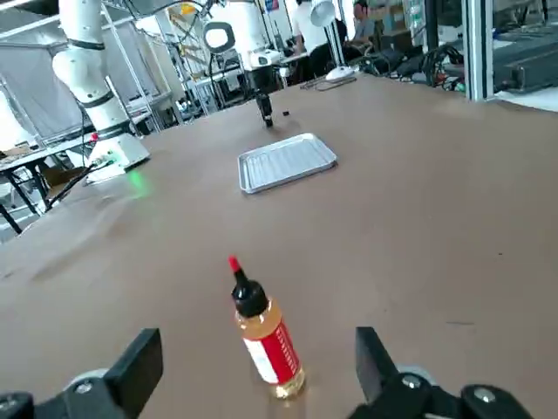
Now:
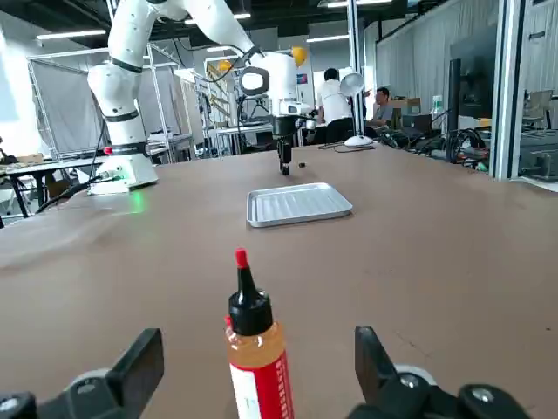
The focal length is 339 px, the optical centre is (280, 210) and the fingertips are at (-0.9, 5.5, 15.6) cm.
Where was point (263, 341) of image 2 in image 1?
[264, 317]
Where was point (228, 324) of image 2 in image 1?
[236, 310]
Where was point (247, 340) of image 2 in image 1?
[252, 320]
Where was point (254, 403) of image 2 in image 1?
[265, 360]
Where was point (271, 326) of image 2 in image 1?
[268, 306]
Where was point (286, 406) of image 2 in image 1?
[290, 357]
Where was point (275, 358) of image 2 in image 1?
[275, 327]
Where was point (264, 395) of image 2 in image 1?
[272, 354]
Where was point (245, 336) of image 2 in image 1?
[250, 317]
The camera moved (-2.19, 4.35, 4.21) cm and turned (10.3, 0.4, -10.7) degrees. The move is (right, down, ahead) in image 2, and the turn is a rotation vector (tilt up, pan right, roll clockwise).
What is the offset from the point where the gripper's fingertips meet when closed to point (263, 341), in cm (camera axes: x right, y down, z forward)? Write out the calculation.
In image 1: (264, 317)
Lens distortion: small
Without the rotation = (264, 317) rotated by (-10.3, -0.4, 10.7) degrees = (233, 383)
Shift in y = 383 - 341 = 42 px
Pixels from centre = 383 - 210 = 173 px
Depth = (focal length * move down - pixels from centre * move ahead) / shift = (339 * 4.35 - 173 * 4.21) / 42 = (1474.65 - 728.33) / 42 = 746.32 / 42 = 17.8 cm
Right of the camera = (x - centre x) * depth / focal length = (263 - 280) * 17.8 / 339 = -0.9 cm
Down from the camera = (y - centre y) * depth / focal length = (341 - 210) * 17.8 / 339 = 6.9 cm
Offset = (right, down, depth) - fingertips = (-0.9, 6.9, 17.8) - (-0.9, 5.5, 15.6) = (0.0, 1.4, 2.2) cm
Between the fingers? no
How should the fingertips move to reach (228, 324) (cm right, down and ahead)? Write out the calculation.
In image 1: (236, 310)
Lens distortion: small
Without the rotation = (236, 310) rotated by (-10.3, -0.4, 10.7) degrees = (205, 369)
Shift in y = 369 - 324 = 45 px
Pixels from centre = 369 - 210 = 159 px
Depth = (focal length * move down - pixels from centre * move ahead) / shift = (339 * 4.35 - 159 * 4.21) / 45 = (1474.65 - 669.39) / 45 = 805.26 / 45 = 17.9 cm
Right of the camera = (x - centre x) * depth / focal length = (228 - 280) * 17.9 / 339 = -2.7 cm
Down from the camera = (y - centre y) * depth / focal length = (324 - 210) * 17.9 / 339 = 6.0 cm
Offset = (right, down, depth) - fingertips = (-2.7, 6.0, 17.9) - (-0.9, 5.5, 15.6) = (-1.8, 0.5, 2.3) cm
Between the fingers? no
